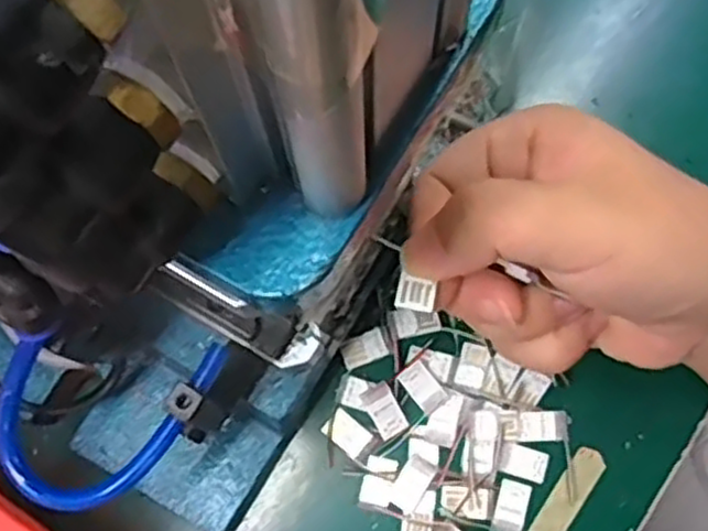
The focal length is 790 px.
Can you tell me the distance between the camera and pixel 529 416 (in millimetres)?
302

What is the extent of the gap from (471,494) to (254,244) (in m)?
0.183

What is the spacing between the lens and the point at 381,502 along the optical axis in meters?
0.292

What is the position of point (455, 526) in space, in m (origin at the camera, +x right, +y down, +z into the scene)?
(0.039, 0.098, 0.291)

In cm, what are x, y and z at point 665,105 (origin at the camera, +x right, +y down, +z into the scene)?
(13.8, -7.0, 34.1)

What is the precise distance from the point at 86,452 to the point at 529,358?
16.2 cm

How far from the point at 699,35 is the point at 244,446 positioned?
271mm

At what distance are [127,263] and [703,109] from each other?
29.4 centimetres

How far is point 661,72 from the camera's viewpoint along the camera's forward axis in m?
0.346

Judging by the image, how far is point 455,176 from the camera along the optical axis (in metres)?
0.254

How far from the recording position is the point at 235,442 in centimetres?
29.1

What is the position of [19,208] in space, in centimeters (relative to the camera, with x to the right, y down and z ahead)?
(-4.1, -0.7, 10.1)

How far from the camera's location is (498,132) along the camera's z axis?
0.816ft

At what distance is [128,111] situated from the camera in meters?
0.105

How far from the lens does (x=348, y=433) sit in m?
0.303

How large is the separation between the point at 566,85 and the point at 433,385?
14.6 cm

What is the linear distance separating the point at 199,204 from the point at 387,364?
18.8cm

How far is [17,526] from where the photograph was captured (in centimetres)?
24.3
